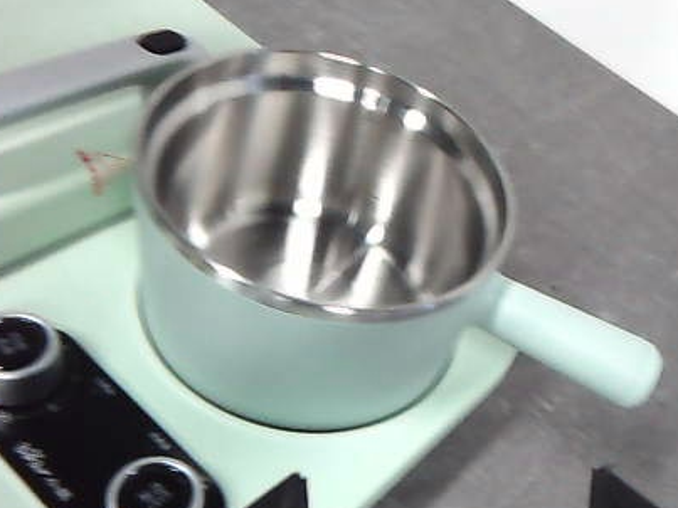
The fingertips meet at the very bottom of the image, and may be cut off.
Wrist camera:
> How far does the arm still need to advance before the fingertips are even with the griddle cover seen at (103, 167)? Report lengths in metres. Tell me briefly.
0.248m along the approach axis.
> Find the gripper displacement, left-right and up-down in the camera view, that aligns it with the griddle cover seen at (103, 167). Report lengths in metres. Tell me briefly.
Shift 0.159m to the left and 0.009m up.
